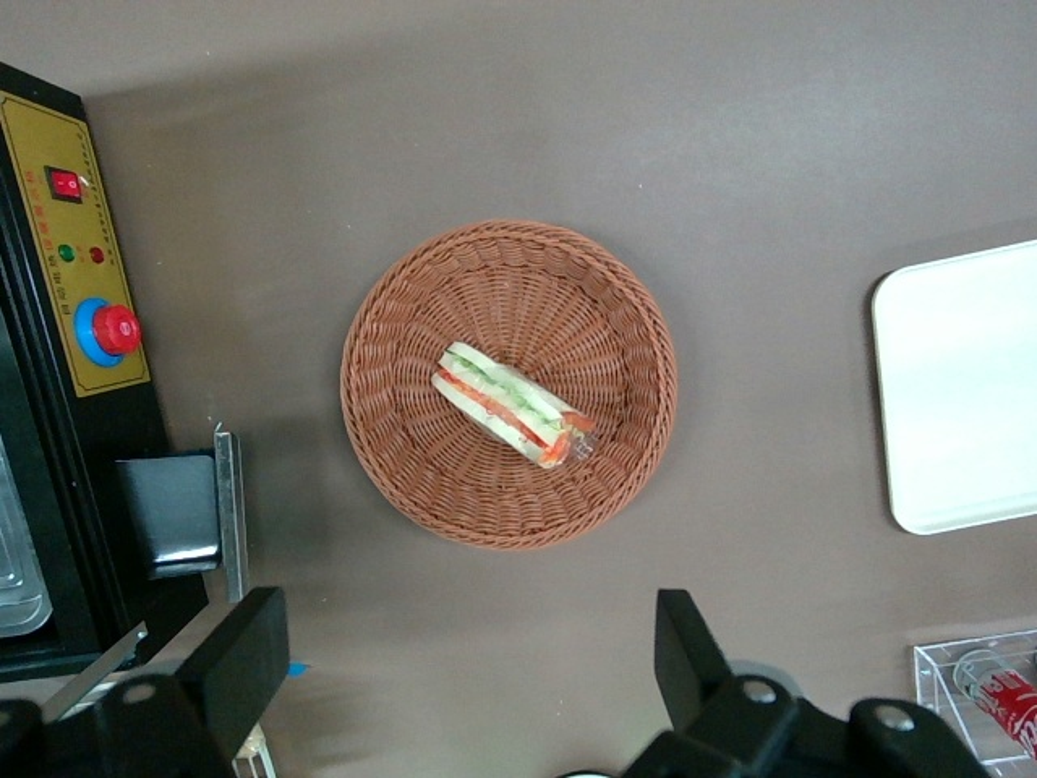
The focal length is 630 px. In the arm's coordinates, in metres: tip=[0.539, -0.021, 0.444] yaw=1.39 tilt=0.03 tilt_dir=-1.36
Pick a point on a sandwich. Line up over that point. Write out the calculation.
Sandwich: at (511, 407)
Where the gripper would land: (518, 383)
Offset right in the picture ≈ -0.005 m
Offset up in the picture ≈ -0.018 m
Picture right, in the arm's axes = (cos(yaw), sin(yaw)) = (cos(1.39), sin(1.39)) = (0.180, 0.984)
Picture up, in the arm's axes = (-sin(yaw), cos(yaw)) = (-0.984, 0.180)
Move = offset right × picture right + offset up × picture up = -0.005 × (0.180, 0.984) + (-0.018) × (-0.984, 0.180) = (0.017, -0.008) m
Target = tip + move = (0.539, -0.021) + (0.017, -0.008) = (0.556, -0.029) m
Distance to move = √(0.017² + (-0.008)²) = 0.019 m
Lined up to begin with (within 0.02 m)? 0.019 < 0.02, so yes
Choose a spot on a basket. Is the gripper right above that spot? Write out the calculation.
Basket: at (391, 440)
Where the gripper would land: (518, 383)
Offset right in the picture ≈ -0.120 m
Offset up in the picture ≈ -0.061 m
Picture right, in the arm's axes = (cos(yaw), sin(yaw)) = (cos(1.39), sin(1.39)) = (0.180, 0.984)
Picture up, in the arm's axes = (-sin(yaw), cos(yaw)) = (-0.984, 0.180)
Move = offset right × picture right + offset up × picture up = -0.120 × (0.180, 0.984) + (-0.061) × (-0.984, 0.180) = (0.038, -0.129) m
Target = tip + move = (0.539, -0.021) + (0.038, -0.129) = (0.577, -0.150) m
Distance to move = √(0.038² + (-0.129)²) = 0.134 m
Lined up (within 0.02 m)? 0.134 ≥ 0.02, so no
